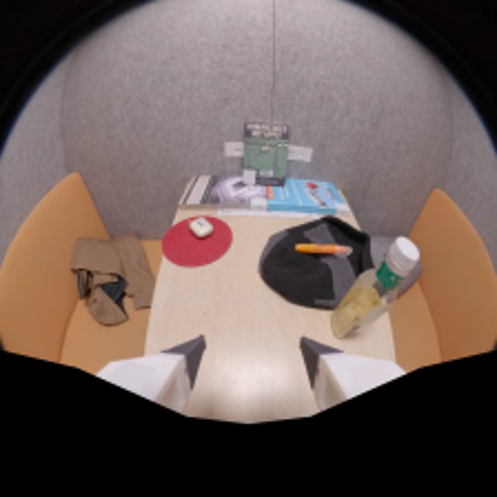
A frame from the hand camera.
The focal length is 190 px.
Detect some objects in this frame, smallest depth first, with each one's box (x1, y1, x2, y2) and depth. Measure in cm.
clear plastic bottle: [331, 237, 419, 337], 20.4 cm
black cap: [260, 215, 373, 308], 35.2 cm
orange pen: [295, 244, 353, 257], 38.0 cm
red round mat: [162, 215, 233, 266], 43.6 cm
green sign: [244, 122, 288, 186], 54.1 cm
blue magazine: [266, 178, 351, 215], 57.4 cm
brown jacket: [71, 235, 155, 324], 58.5 cm

